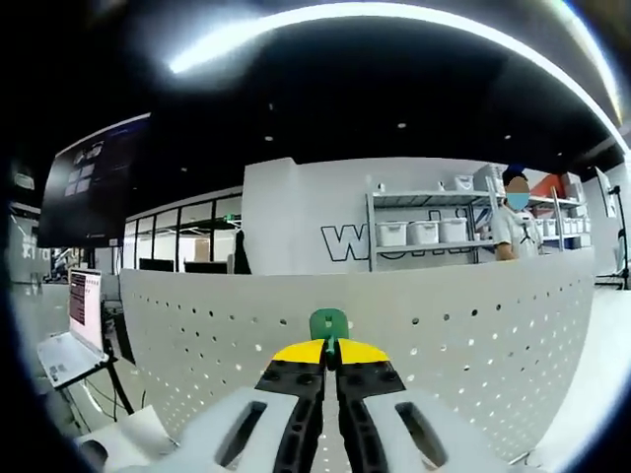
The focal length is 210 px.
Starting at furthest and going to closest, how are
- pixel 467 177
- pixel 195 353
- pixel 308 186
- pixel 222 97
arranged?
pixel 308 186 → pixel 467 177 → pixel 222 97 → pixel 195 353

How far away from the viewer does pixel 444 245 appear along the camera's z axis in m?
1.96

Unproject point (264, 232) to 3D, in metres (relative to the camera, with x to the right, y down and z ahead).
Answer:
(-0.812, -0.122, 2.580)

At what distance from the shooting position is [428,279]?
5.41 inches

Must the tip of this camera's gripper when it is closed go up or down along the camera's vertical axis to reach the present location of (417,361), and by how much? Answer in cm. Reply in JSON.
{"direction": "down", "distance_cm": 3.8}

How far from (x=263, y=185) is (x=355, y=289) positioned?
2807mm

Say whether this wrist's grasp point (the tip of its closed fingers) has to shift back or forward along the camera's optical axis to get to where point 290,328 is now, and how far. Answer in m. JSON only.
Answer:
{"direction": "forward", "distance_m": 0.024}

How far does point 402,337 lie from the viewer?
13.6 centimetres

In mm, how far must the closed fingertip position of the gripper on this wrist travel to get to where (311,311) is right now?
33

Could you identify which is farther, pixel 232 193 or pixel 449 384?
pixel 232 193

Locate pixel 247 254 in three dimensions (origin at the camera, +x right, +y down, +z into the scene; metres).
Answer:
(-1.037, 0.170, 2.553)

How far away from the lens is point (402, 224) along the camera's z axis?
6.480 feet

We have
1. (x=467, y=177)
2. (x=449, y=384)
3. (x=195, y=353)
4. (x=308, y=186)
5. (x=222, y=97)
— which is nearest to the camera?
(x=449, y=384)

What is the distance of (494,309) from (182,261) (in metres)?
4.74

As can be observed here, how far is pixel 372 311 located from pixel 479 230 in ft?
8.88

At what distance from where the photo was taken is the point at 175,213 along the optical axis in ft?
12.11

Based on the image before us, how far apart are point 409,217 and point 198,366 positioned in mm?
2643

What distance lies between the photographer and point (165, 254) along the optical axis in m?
3.69

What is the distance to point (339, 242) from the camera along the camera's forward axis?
2.61m

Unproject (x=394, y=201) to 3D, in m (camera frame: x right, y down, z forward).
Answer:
(0.754, -0.454, 2.249)

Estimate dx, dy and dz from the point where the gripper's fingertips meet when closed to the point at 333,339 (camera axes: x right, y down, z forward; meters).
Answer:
(-0.008, 0.006, -0.008)

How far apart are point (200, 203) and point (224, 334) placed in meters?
4.32

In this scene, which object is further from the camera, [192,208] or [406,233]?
[192,208]

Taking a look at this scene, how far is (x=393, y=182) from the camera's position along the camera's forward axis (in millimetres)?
2569

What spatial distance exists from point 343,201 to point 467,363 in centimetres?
258.8

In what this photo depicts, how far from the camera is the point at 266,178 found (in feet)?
8.85

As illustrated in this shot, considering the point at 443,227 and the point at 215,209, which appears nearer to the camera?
the point at 443,227
